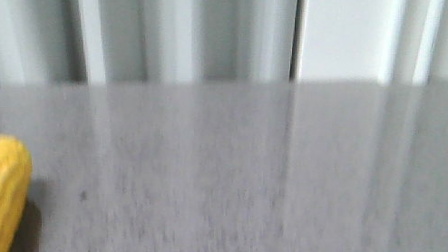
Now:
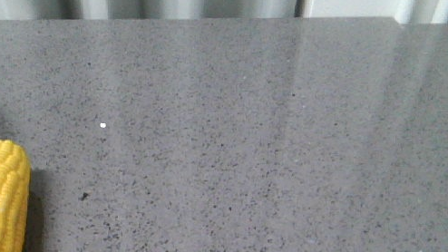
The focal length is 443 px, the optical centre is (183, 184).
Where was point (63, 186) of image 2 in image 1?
[62, 189]
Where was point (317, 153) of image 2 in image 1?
[312, 167]
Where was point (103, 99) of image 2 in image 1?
[106, 132]
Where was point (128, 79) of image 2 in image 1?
[130, 119]
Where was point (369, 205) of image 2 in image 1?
[367, 202]
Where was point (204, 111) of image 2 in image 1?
[202, 139]
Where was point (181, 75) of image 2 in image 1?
[181, 117]
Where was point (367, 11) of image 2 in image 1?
[351, 78]
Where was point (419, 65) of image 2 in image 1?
[404, 111]
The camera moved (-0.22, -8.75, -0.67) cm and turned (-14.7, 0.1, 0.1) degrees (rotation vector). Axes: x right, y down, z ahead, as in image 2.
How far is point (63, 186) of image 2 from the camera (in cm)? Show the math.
Same point in image 1: (62, 189)
Lens distortion: small
With the camera's turn undone = (62, 189) rotated by (14.7, -0.1, -0.1) degrees = (57, 73)
Disparity in y = 73 - 186 = -113 px
Pixels from centre = 73 - 184 = -111 px
Depth = (focal length * move down - pixels from centre * move ahead) / disparity = (443 * (-8.75) - (-111) * (-0.67)) / (-113) = (-3876.25 - 74.37) / (-113) = -3950.62 / (-113) = 35.0 cm
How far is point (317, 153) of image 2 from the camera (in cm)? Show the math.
Same point in image 1: (312, 167)
Lens distortion: small
With the camera's turn undone = (312, 167) rotated by (14.7, -0.1, -0.1) degrees = (317, 49)
Disparity in y = 49 - 153 = -104 px
Pixels from centre = 49 - 184 = -135 px
Depth = (focal length * move down - pixels from centre * move ahead) / disparity = (443 * (-8.75) - (-135) * (-0.67)) / (-104) = (-3876.25 - 90.45) / (-104) = -3966.7 / (-104) = 38.1 cm
